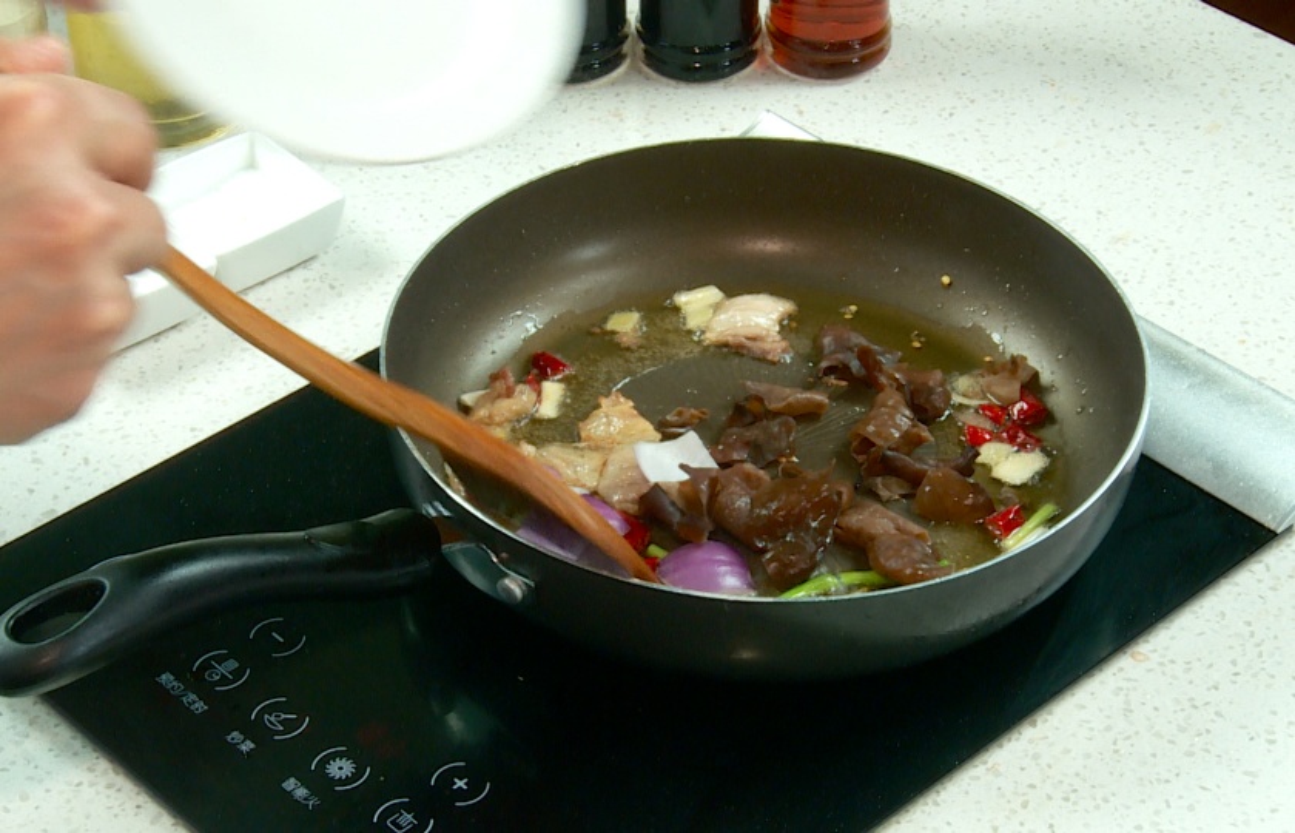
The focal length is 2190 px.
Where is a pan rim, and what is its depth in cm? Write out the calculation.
Location: (965, 574)
Edges: (380, 352), (1144, 395)
Apparent size = √((1144 - 380)² + (395 - 352)²) = 765 px
Real size ≈ 24.5 cm
Distance = focal length × real size / apparent size = 2190 × 24.5 / 765 = 70.1 cm
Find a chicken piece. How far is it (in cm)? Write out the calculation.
Location: (751, 326)
Edges: (706, 324), (794, 313)
Apparent size = √((794 - 706)² + (324 - 313)²) = 89 px
Real size ≈ 3.5 cm
Distance = focal length × real size / apparent size = 2190 × 3.5 / 89 = 86.1 cm
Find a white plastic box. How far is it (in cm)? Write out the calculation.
Location: (233, 222)
Edges: (117, 344), (309, 167)
Apparent size = √((309 - 117)² + (344 - 167)²) = 261 px
Real size ≈ 10.6 cm
Distance = focal length × real size / apparent size = 2190 × 10.6 / 261 = 88.9 cm
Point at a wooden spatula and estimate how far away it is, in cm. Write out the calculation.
Location: (398, 409)
Edges: (162, 266), (652, 576)
Apparent size = √((652 - 162)² + (576 - 266)²) = 580 px
Real size ≈ 18.2 cm
Distance = focal length × real size / apparent size = 2190 × 18.2 / 580 = 68.7 cm
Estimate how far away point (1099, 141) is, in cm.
99.3
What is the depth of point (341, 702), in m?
0.709
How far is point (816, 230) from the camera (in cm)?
90.8
